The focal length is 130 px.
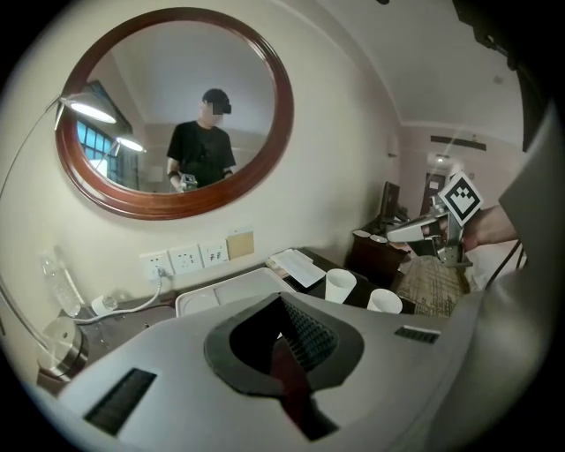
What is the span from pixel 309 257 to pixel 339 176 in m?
0.540

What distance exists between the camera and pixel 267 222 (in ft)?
1.737

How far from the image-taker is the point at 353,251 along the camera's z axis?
1.136m

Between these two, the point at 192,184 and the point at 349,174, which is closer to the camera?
the point at 192,184

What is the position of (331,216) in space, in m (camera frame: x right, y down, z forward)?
(0.332, -0.047, 0.820)

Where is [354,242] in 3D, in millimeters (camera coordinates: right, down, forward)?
(678, 166, 1110)

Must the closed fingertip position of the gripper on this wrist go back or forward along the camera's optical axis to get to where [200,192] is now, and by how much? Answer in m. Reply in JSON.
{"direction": "forward", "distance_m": 0.229}

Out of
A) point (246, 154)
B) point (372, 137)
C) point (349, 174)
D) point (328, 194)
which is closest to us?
point (246, 154)

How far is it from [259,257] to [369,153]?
130.2 cm

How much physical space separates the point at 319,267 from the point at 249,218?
1.119 feet

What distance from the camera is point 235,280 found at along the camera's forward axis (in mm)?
409

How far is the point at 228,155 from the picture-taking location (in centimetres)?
36.5

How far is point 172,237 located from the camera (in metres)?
0.332

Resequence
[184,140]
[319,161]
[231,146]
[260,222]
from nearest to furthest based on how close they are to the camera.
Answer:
[184,140] < [231,146] < [260,222] < [319,161]

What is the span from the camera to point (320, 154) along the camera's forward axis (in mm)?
615

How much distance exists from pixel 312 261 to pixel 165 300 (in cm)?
55.6

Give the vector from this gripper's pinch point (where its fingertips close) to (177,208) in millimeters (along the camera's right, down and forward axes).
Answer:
(-283, -95, 198)

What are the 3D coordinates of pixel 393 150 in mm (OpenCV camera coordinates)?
(1854, -1205, 1617)

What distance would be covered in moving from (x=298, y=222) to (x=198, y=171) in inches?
18.55

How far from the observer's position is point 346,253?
3.849 ft

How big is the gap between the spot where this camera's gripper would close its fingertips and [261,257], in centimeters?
46.3

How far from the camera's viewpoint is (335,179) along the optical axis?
0.752 m

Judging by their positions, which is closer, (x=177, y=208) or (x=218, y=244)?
(x=177, y=208)

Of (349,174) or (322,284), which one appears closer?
(322,284)

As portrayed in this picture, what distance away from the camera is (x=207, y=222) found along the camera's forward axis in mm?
391

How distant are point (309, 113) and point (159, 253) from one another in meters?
0.806

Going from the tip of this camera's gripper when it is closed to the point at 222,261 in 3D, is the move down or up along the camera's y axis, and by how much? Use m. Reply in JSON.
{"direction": "down", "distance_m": 0.082}
